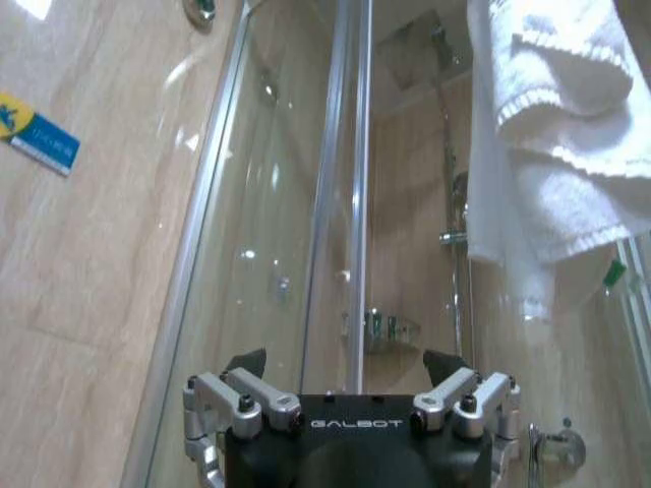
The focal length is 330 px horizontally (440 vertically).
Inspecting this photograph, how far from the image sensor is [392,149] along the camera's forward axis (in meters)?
1.650

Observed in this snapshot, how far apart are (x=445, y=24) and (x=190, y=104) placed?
2.727 feet

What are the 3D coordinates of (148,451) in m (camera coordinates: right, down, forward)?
(-0.338, 0.286, 0.605)

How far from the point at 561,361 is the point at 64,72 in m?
1.325

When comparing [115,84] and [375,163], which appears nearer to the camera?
[115,84]

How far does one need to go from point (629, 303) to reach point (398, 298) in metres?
0.710

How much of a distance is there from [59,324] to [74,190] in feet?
0.600

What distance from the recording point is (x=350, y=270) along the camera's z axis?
0.505 metres

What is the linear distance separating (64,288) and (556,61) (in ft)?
2.627

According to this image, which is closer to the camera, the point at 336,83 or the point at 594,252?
the point at 594,252

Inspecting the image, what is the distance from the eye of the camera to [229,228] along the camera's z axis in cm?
85.6

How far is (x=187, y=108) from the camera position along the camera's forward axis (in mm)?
822

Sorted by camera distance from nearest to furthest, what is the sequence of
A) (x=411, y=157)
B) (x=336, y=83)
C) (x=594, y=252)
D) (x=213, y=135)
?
(x=594, y=252), (x=336, y=83), (x=213, y=135), (x=411, y=157)

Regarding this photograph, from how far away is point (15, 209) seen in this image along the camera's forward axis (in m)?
0.537

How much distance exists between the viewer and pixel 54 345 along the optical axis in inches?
21.71

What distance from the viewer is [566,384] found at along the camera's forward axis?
3.095 feet

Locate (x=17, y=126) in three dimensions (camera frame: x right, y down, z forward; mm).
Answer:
(-527, -149, 554)

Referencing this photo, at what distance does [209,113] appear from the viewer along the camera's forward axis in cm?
87.3

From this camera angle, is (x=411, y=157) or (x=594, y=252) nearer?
(x=594, y=252)

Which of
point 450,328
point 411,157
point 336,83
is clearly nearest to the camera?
point 336,83

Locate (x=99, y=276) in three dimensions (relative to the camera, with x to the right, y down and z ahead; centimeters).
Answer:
(-43.6, 4.3, 61.8)

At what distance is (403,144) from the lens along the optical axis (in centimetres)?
161.1

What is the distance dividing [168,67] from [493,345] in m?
1.130
